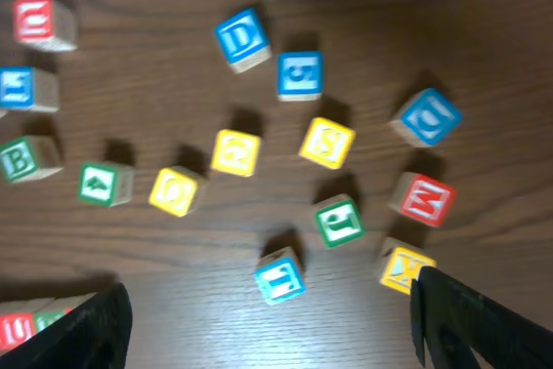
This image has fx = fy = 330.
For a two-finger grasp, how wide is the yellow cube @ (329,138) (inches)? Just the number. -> 1.3
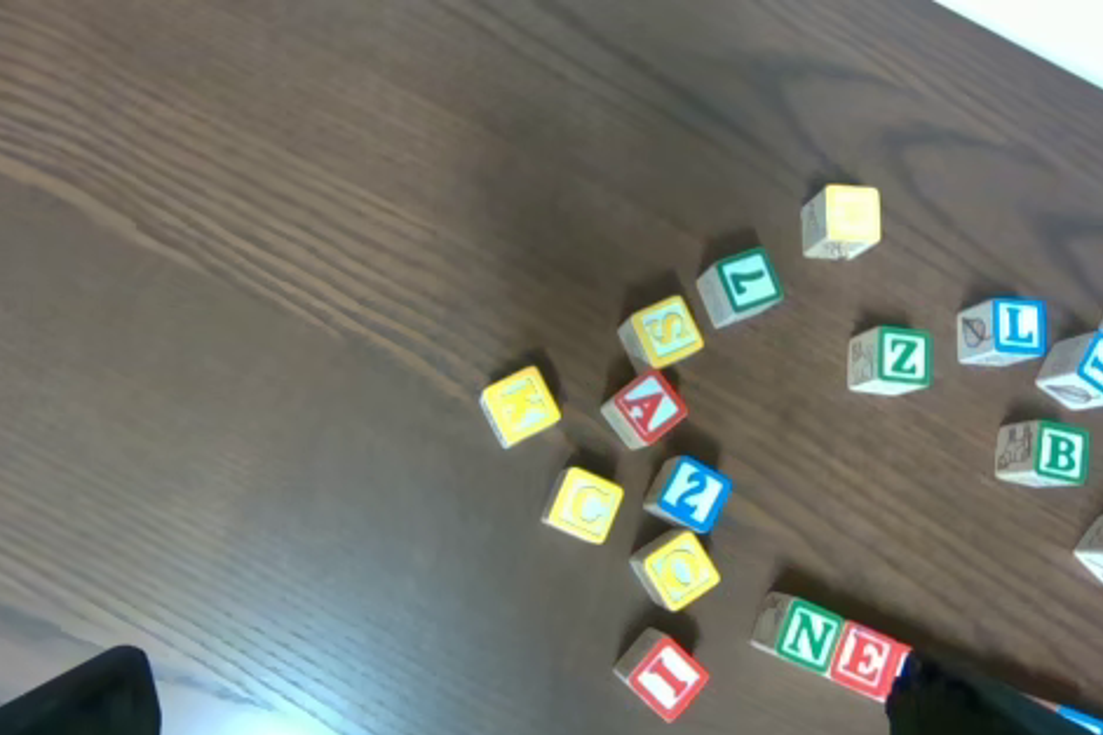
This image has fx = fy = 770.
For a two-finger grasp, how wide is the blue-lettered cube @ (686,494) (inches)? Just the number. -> 1.4
